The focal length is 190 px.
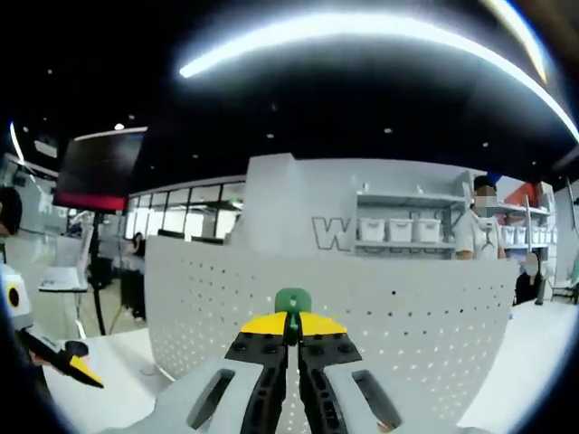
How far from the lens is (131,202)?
3773mm

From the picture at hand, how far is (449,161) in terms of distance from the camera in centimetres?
219.7

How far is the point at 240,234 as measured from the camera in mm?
2705

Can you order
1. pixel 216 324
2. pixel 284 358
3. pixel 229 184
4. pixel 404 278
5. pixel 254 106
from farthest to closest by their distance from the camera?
1. pixel 229 184
2. pixel 254 106
3. pixel 216 324
4. pixel 404 278
5. pixel 284 358

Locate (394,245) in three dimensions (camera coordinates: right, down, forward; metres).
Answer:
(1.089, 0.228, 1.838)

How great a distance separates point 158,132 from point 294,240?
2960mm

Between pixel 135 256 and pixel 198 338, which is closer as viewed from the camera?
pixel 198 338

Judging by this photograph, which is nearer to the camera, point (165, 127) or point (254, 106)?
point (254, 106)

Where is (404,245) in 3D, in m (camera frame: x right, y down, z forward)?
(1.196, 0.228, 1.795)

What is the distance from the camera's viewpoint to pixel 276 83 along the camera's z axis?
5.504 feet

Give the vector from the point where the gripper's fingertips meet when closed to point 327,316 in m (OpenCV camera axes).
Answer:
(0.029, 0.055, 0.080)

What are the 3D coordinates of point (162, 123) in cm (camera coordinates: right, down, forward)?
(-208.0, -160.9, 221.5)

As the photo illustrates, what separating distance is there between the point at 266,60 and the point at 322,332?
2136 mm

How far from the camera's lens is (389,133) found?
2115 mm

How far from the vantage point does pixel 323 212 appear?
268.5cm

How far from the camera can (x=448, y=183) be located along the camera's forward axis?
84.73 inches

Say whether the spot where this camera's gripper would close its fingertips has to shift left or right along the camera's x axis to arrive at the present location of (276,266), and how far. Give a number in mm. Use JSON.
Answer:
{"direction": "left", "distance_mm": 32}

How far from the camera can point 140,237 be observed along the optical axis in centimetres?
228.8

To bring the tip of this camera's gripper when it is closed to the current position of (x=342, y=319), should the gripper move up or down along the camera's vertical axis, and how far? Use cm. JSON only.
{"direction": "down", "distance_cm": 5.7}

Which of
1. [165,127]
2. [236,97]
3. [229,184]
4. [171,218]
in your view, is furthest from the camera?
[171,218]

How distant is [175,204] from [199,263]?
5.004 meters

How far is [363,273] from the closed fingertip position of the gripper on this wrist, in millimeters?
102

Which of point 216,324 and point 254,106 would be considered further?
point 254,106

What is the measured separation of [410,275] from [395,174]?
2761 millimetres

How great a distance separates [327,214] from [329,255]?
56.8cm

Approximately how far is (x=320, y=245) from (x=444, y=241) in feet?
5.982

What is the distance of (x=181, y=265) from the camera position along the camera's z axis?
11.84 inches
